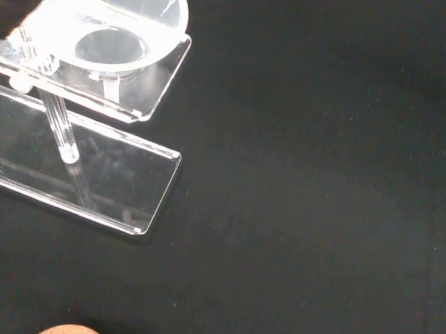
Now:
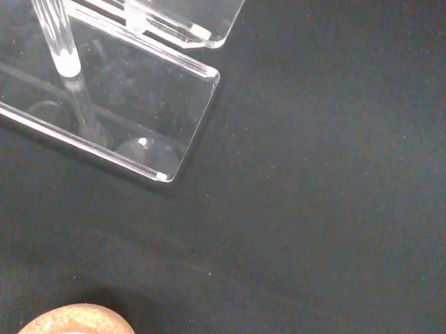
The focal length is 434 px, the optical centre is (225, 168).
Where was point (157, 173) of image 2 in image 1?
[134, 228]
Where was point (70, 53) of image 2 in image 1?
[71, 146]
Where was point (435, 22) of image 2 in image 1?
[346, 110]
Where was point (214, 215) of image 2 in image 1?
[179, 258]
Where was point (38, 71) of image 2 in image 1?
[48, 161]
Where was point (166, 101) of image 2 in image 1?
[141, 176]
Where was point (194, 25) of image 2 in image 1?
[134, 110]
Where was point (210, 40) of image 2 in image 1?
[142, 116]
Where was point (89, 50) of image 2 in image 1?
[85, 144]
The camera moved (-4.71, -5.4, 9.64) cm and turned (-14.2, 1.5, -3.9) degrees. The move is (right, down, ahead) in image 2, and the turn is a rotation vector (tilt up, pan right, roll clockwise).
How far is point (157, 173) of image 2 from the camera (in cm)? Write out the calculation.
In image 1: (134, 228)
Lens distortion: small
Without the rotation = (134, 228) rotated by (14.2, -1.5, 3.9) degrees = (122, 113)
Disparity in y = 113 − 173 = -60 px
Pixels from centre = 113 − 168 = -55 px
Depth = (focal length × move down − pixels from centre × move ahead) ÷ disparity = (434 × (-5.4) − (-55) × 9.64) ÷ (-60) = (-2343.6 − (-530.2)) ÷ (-60) = -1813.4 ÷ (-60) = 30.2 cm
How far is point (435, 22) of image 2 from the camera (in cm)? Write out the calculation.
In image 1: (346, 110)
Lens distortion: small
Without the rotation = (346, 110) rotated by (14.2, -1.5, 3.9) degrees = (349, 4)
Disparity in x = 349 − 435 = -86 px
Pixels from centre = 349 − 225 = 124 px
Depth = (focal length × move right − pixels from centre × move ahead) ÷ disparity = (434 × (-4.71) − 124 × 9.64) ÷ (-86) = (-2044.14 − 1195.36) ÷ (-86) = -3239.5 ÷ (-86) = 37.7 cm
